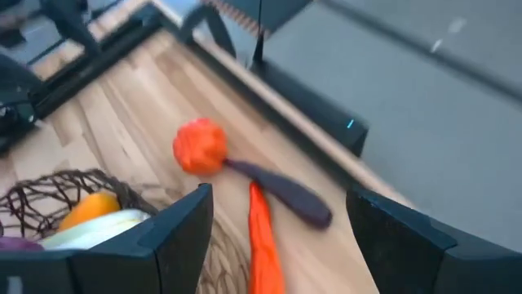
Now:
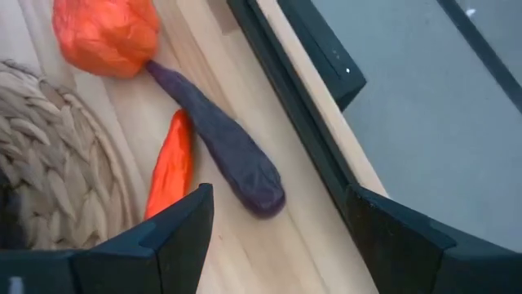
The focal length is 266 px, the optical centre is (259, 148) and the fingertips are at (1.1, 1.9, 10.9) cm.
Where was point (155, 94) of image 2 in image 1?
[235, 177]
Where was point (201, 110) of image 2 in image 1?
[264, 175]
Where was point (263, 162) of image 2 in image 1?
[308, 193]
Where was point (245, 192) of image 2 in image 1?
[305, 215]
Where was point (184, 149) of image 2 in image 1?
[261, 202]
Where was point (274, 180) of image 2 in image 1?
[319, 204]
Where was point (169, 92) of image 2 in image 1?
[243, 172]
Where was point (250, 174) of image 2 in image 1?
[304, 203]
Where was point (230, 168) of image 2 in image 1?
[291, 202]
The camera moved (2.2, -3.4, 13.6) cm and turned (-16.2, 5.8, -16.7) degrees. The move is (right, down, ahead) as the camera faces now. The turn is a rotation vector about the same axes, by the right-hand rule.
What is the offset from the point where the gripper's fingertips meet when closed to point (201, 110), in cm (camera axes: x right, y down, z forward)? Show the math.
Match in image 1: (264, 175)
Lens distortion: small
With the camera's turn undone = (264, 175) rotated by (16.2, -5.8, 16.7) degrees = (240, 96)
Shift in x = 240 - 201 = 39 px
Pixels from centre = 240 - 259 = -19 px
Depth = (focal length * move right - pixels from centre * move ahead) / shift = (266 * 2.2 - (-19) * 13.6) / 39 = (585.2 - (-258.4)) / 39 = 843.6 / 39 = 21.6 cm
Right of the camera = (x - centre x) * depth / focal length = (201 - 259) * 21.6 / 266 = -4.7 cm
Down from the camera = (y - centre y) * depth / focal length = (110 - 148) * 21.6 / 266 = -3.1 cm
Offset = (right, down, depth) - fingertips = (-4.7, -3.1, 21.6) - (1.1, 1.9, 10.9) = (-5.8, -5.0, 10.7) cm
Between the fingers? no
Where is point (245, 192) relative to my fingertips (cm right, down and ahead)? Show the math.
Match in image 1: (305, 215)
Lens distortion: small
With the camera's turn undone = (305, 215) rotated by (16.2, -5.8, 16.7) degrees = (267, 145)
Shift in y = 145 - 192 = -47 px
Pixels from centre = 145 - 148 = -3 px
Depth = (focal length * move down - pixels from centre * move ahead) / shift = (266 * (-3.4) - (-3) * 13.6) / (-47) = (-904.4 - (-40.8)) / (-47) = -863.6 / (-47) = 18.4 cm
Right of the camera = (x - centre x) * depth / focal length = (245 - 259) * 18.4 / 266 = -1.0 cm
Down from the camera = (y - centre y) * depth / focal length = (192 - 148) * 18.4 / 266 = 3.0 cm
Offset = (right, down, depth) - fingertips = (-1.0, 3.0, 18.4) - (1.1, 1.9, 10.9) = (-2.1, 1.1, 7.5) cm
Between the fingers? no
